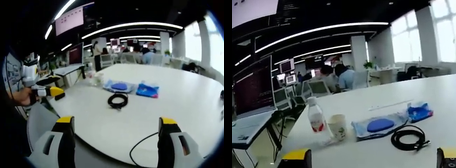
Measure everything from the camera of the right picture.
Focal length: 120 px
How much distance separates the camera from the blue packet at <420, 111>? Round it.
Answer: 43 cm
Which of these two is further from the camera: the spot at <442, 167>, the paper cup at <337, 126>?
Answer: the paper cup at <337, 126>
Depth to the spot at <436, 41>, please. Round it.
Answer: 217 cm
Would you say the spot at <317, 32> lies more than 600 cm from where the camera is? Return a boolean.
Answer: false
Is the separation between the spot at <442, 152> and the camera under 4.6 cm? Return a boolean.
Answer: false
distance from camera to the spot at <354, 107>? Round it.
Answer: 71 cm
